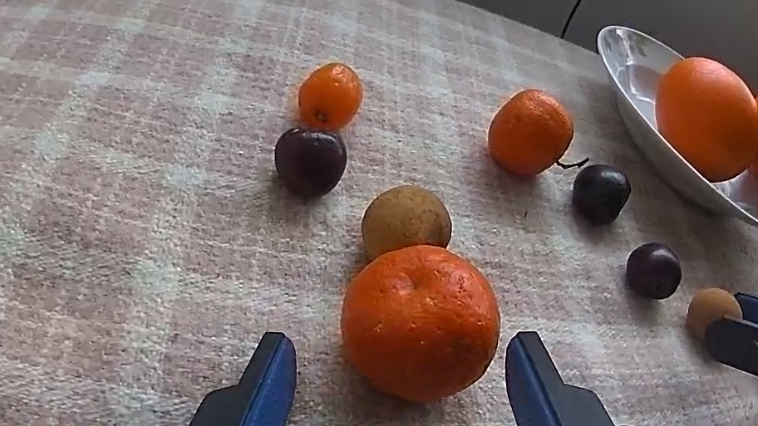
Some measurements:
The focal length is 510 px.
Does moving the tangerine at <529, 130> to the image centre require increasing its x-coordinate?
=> No
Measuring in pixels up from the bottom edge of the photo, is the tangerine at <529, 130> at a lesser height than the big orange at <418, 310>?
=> No
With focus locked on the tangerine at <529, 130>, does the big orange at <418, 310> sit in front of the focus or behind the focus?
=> In front of the focus
